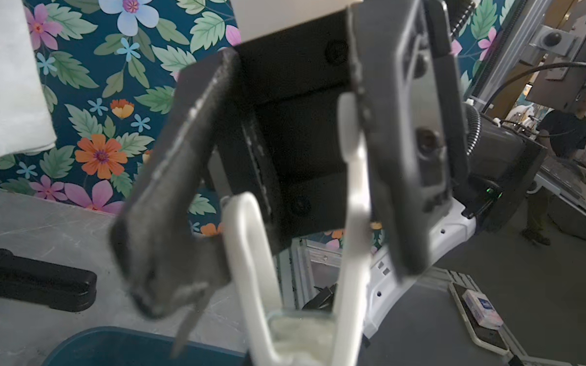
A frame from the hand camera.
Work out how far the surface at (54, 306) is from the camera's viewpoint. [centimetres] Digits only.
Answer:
46.4
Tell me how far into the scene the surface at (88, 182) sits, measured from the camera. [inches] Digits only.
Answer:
25.8
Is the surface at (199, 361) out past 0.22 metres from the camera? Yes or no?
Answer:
yes
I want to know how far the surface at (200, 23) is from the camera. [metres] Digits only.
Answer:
0.533
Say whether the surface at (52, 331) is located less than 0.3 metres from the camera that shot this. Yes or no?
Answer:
no
